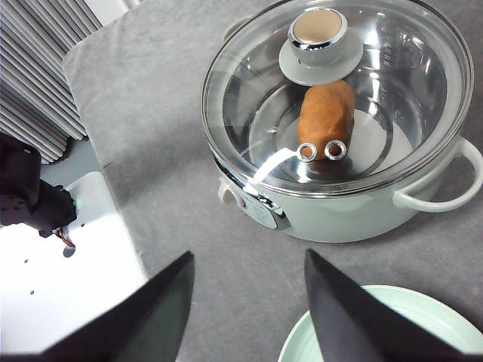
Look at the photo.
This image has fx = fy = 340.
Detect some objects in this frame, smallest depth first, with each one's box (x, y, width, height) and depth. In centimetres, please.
1. light green plate: [278, 285, 205, 77]; 33.3 cm
2. orange sweet potato: [297, 80, 58, 80]; 33.7 cm
3. glass pot lid: [202, 0, 271, 197]; 35.2 cm

